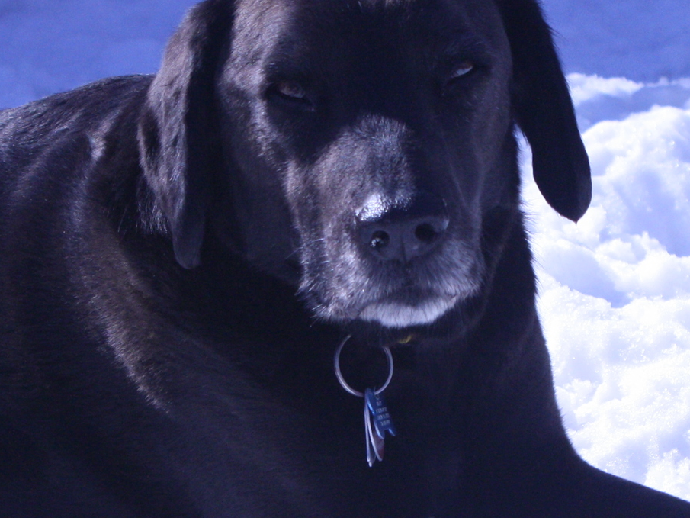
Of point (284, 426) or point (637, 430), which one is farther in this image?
point (637, 430)

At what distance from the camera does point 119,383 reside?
260 cm

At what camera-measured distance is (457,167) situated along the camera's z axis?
231cm

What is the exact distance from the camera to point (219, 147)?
2.45 meters

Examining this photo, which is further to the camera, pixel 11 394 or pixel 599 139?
pixel 599 139

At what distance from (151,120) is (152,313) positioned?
0.33 metres

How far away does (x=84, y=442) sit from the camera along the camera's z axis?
264 cm

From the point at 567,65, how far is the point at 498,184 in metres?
2.43

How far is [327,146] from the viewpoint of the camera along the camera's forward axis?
7.49ft

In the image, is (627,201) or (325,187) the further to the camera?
(627,201)

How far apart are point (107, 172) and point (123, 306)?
251 mm

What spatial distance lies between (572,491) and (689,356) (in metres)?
0.78

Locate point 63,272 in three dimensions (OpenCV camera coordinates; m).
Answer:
(-0.51, 0.03, 2.63)

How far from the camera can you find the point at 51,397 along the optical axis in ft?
8.71

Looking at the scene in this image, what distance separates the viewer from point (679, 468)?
292 centimetres

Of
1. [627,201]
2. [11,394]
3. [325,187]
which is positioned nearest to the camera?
[325,187]

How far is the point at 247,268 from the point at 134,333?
0.78 ft

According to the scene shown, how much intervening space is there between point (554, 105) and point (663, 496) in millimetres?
724

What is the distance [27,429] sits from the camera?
2677mm

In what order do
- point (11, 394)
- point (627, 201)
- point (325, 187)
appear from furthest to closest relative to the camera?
point (627, 201)
point (11, 394)
point (325, 187)

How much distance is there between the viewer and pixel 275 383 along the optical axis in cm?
240

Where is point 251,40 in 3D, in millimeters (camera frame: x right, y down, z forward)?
(-153, -355, 2393)

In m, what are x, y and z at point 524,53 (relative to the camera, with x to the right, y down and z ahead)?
(0.32, -0.36, 2.61)
